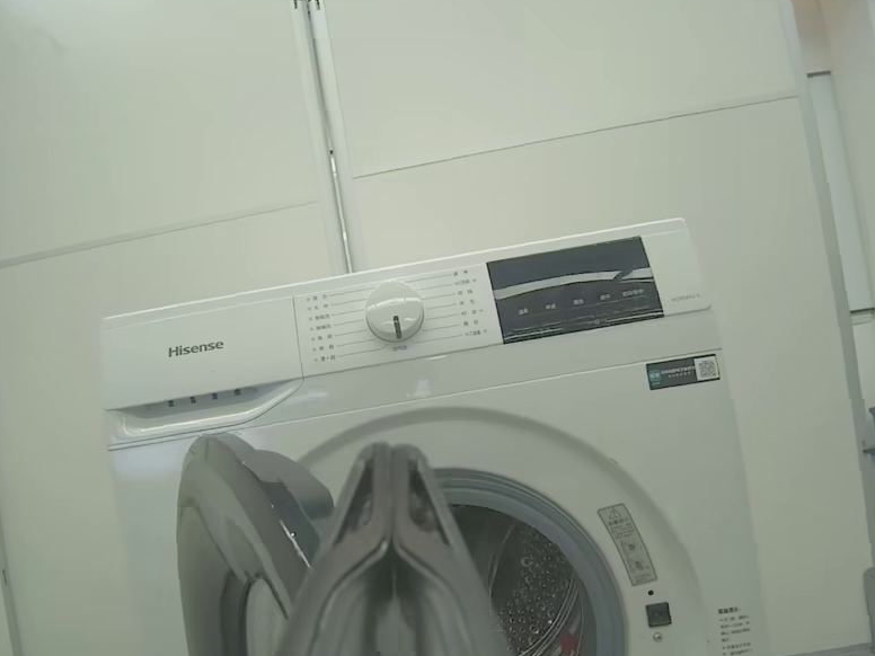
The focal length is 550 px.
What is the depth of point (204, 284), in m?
1.153
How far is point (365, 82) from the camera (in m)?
1.139
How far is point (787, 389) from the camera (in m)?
1.036
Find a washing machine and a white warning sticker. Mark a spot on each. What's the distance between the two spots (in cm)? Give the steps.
Washing machine: at (522, 358), depth: about 48.3 cm
White warning sticker: at (622, 531), depth: about 49.2 cm
Difference in the image plane: about 18.0 cm
Depth difference = 49.2 - 48.3 = 0.9 cm
Straight-line distance = sqrt(difference in the image plane^2 + depth difference^2) = sqrt(18.0^2 + 0.9^2) = 18.0 cm
